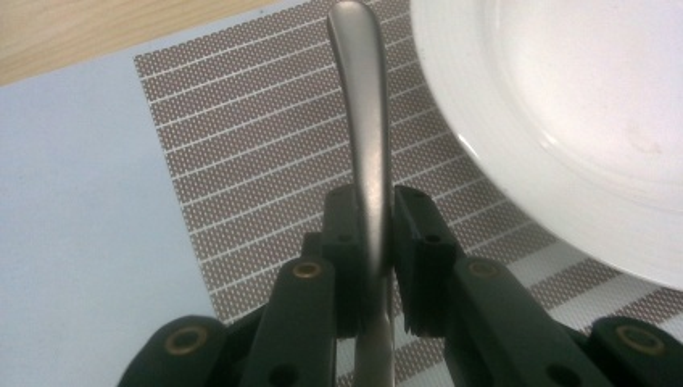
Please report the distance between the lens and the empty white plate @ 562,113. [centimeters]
Roughly 15.4 cm.

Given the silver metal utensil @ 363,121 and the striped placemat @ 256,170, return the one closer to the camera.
the silver metal utensil

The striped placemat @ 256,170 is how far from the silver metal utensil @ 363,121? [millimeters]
Close to 69 mm.

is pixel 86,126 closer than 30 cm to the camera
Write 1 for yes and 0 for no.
1

